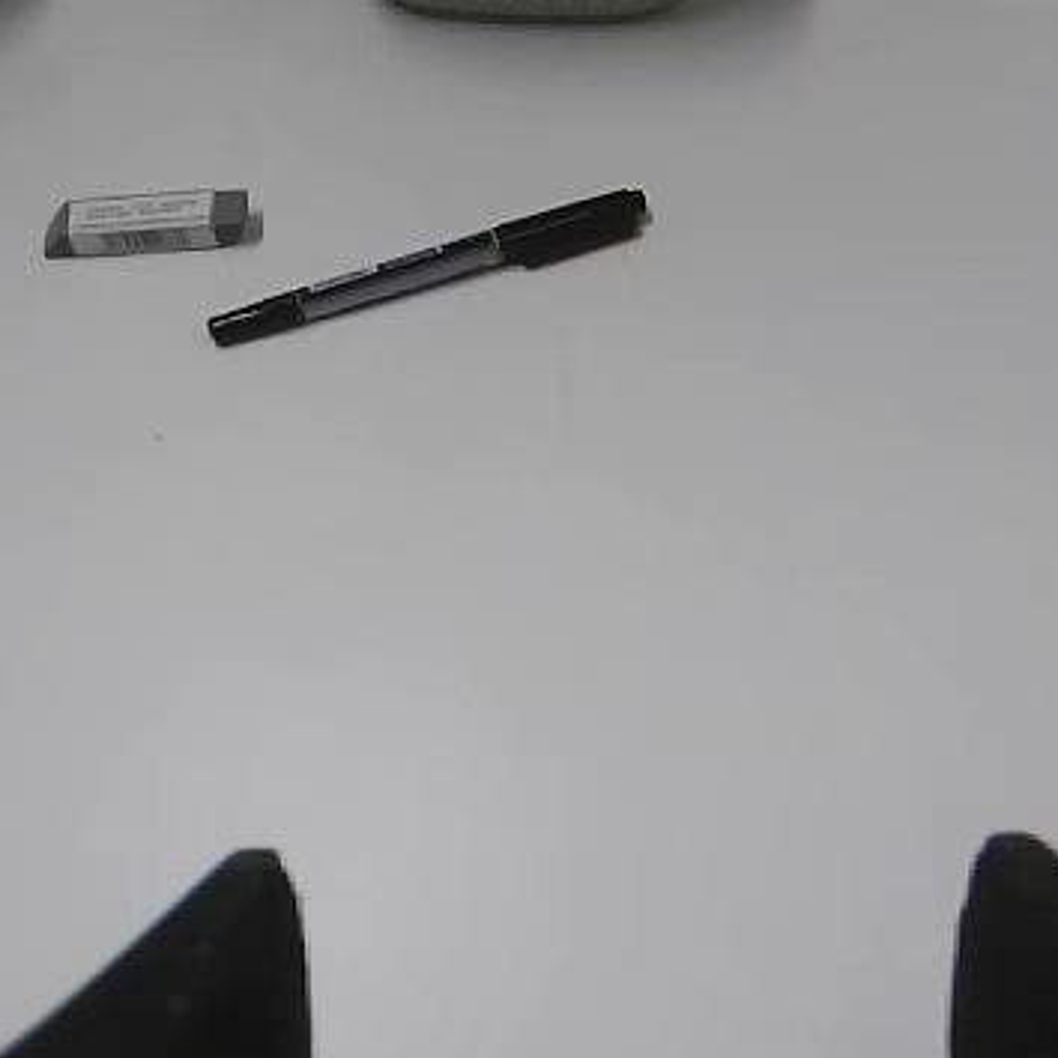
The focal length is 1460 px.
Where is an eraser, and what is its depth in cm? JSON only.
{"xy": [153, 225], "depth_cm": 45.0}
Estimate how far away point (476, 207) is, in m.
0.47
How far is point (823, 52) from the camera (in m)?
0.50
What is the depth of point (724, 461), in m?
0.41
